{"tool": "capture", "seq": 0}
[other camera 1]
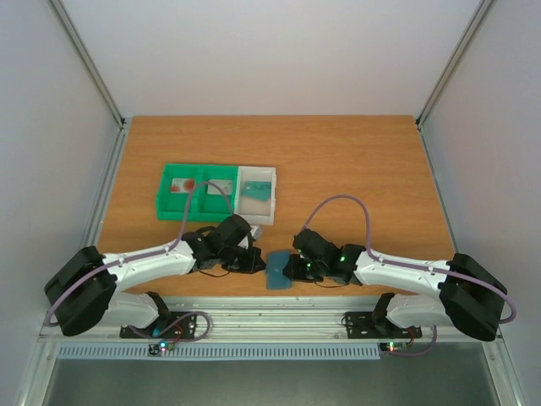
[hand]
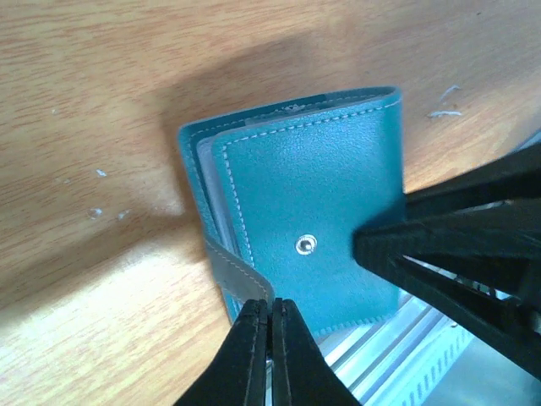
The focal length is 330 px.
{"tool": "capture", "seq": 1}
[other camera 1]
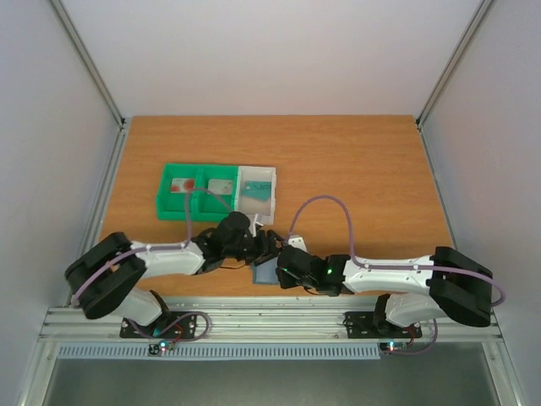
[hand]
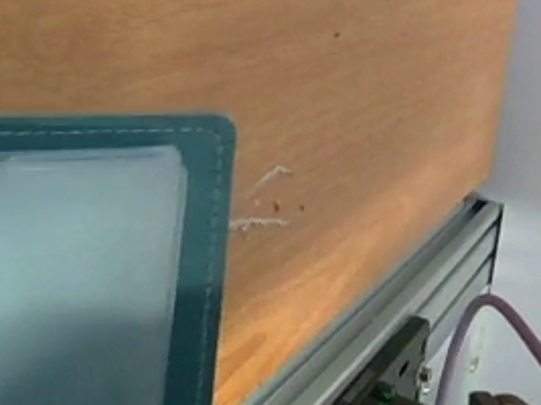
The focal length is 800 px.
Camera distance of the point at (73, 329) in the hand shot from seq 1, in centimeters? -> About 17.5 centimetres.
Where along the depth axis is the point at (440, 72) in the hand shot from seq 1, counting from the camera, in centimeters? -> 43.0 centimetres.
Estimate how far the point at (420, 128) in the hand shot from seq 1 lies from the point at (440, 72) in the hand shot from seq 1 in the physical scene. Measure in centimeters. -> approx 3.6 centimetres
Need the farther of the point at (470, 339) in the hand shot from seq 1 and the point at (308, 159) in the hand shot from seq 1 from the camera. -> The point at (470, 339) in the hand shot from seq 1 sits farther back.
